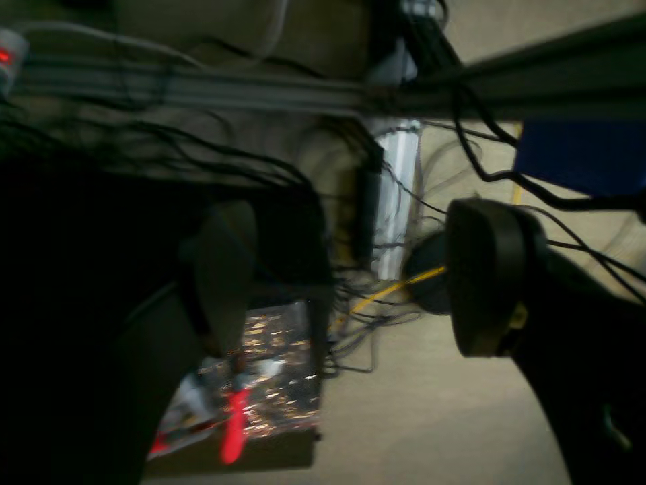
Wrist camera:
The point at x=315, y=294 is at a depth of 36.3 centimeters.
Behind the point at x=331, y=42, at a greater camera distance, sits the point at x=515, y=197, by 12.5 centimeters.
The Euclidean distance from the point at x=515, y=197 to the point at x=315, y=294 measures 63.1 centimeters.
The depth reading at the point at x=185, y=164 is 75.9 centimeters.
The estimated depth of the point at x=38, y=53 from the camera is 65.7 centimeters.
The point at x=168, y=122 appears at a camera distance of 74.2 centimeters.
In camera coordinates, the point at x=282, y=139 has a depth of 75.1 centimeters.
